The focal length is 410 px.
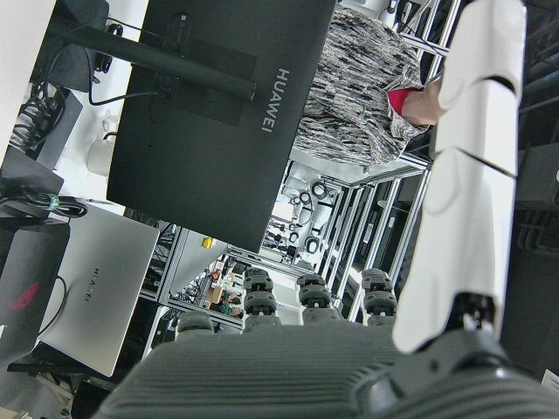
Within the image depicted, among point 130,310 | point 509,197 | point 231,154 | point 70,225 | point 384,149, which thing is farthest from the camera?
point 384,149

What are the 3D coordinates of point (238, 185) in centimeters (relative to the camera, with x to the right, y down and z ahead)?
(-7.5, -4.7, 71.3)

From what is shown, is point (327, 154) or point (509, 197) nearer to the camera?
point (509, 197)

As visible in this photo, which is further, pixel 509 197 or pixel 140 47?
pixel 140 47

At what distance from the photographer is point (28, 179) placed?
0.646 m

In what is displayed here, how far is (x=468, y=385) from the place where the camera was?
0.073 metres

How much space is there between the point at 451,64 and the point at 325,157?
53.71 inches

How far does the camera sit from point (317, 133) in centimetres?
133.1

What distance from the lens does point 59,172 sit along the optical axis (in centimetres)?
79.4

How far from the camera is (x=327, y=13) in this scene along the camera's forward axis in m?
0.662

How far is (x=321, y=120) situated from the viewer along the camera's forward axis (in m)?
1.318

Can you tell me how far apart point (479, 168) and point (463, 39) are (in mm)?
43

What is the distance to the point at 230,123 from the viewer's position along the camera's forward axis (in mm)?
699

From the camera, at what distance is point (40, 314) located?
77.8 cm

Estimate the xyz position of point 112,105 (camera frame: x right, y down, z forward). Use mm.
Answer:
(-381, -243, 917)

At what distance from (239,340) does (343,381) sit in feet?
0.099

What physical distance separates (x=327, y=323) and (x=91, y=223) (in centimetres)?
85.7

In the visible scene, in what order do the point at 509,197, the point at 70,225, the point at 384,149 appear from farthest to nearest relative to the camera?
the point at 384,149 > the point at 70,225 > the point at 509,197

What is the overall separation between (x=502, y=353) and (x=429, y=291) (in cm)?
1.8

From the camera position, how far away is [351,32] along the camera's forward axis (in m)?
1.286

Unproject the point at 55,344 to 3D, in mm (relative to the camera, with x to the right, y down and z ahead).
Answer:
(-480, 281, 860)

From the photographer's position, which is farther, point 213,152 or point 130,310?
point 130,310

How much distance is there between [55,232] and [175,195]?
22.9cm
